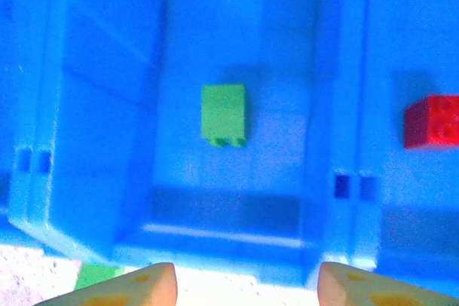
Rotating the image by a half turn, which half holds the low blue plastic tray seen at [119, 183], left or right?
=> right
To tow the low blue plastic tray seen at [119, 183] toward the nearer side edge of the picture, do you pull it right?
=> no
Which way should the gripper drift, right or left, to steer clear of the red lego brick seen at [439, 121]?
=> left
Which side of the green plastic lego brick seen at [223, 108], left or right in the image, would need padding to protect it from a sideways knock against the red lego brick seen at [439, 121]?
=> right
